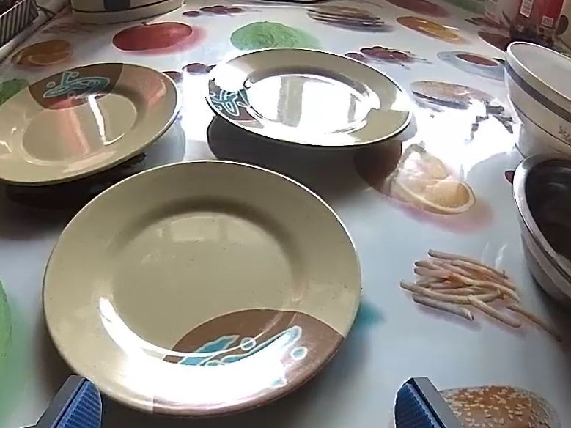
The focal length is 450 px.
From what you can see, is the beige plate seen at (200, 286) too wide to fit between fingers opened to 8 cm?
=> yes
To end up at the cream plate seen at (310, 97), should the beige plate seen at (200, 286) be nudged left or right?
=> right
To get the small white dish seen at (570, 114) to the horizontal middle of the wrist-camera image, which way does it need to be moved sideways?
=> left
